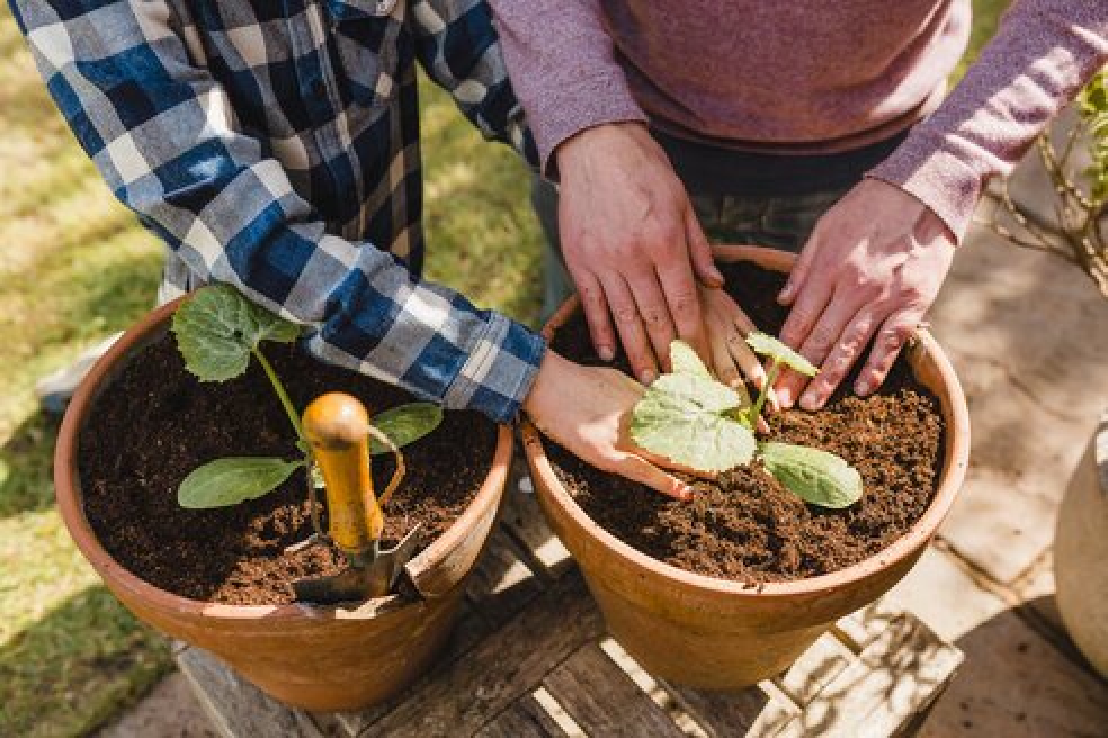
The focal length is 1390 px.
Prompt: Determine the distance from the terracotta pot at (293, 633) to the surface at (933, 462). In inches, please. Roughly is fine.
Response: 18

Prompt: The small hand trowel at (350, 505) from the surface at (343, 336), distance in inches? Roughly is fine.
Response: 7

Prompt: Estimate the real-world distance between the surface at (23, 595) and the pot rim at (217, 608). In inches, please. Roughly is fine.
Response: 22

Prompt: How far into the scene is the shirt cuff at (935, 178), counting from the camera in inches? Roughly is fine.
Response: 40

Prompt: Of the two, the pot rim at (217, 608) and the surface at (888, 118), which one is farther back?
Response: surface at (888, 118)

Prompt: Depth estimate for the terracotta pot at (293, 633), please. In inches, please. Roughly is fine.
Response: 36

